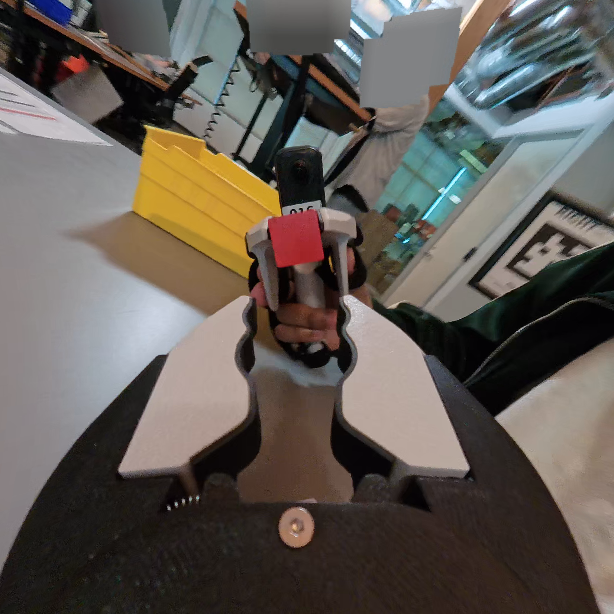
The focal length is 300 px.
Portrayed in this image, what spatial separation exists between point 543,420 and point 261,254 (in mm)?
267

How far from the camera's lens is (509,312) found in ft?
1.155

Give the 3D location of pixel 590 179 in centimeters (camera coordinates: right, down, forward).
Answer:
(231.3, -103.6, 255.9)

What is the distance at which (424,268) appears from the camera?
12.585 feet

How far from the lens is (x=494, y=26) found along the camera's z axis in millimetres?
2460

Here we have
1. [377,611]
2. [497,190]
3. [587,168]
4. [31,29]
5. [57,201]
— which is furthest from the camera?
[497,190]

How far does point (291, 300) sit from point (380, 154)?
6.261 feet

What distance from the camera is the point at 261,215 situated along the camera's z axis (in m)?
0.383

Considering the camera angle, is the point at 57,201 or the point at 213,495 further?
the point at 57,201

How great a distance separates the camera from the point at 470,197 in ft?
12.121

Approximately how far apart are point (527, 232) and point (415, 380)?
98.1cm

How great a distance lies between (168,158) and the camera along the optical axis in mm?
357

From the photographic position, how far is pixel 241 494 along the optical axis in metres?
0.174

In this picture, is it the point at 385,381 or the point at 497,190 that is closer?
the point at 385,381

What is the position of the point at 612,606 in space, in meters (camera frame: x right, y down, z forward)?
(0.181, 0.178, 0.172)

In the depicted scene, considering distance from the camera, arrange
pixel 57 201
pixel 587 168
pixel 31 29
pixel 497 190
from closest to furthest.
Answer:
1. pixel 57 201
2. pixel 31 29
3. pixel 587 168
4. pixel 497 190

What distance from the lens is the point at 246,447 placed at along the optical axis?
0.229ft

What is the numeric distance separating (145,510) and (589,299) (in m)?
0.336

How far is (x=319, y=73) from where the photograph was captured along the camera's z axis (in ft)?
4.760

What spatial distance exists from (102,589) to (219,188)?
1.266ft

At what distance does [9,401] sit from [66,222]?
0.214 meters

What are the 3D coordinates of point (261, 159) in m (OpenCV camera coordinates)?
(-0.244, -0.785, 1.643)

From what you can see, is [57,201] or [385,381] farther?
[57,201]
